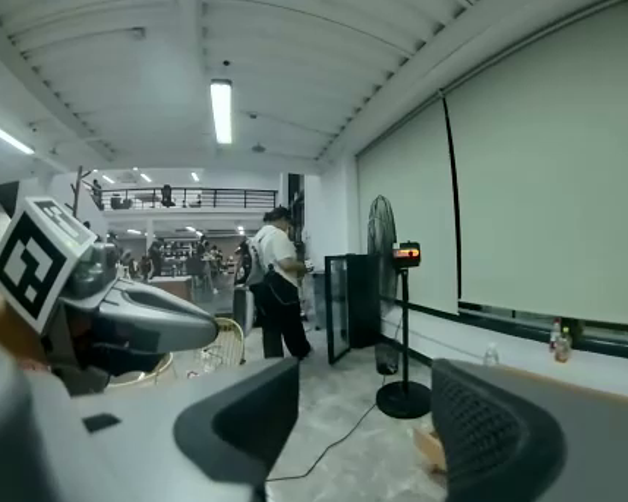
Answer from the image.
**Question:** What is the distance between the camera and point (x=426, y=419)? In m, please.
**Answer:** 1.06

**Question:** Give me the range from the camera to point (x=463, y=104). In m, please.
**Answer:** 1.41

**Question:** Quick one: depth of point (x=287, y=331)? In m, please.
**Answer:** 2.03

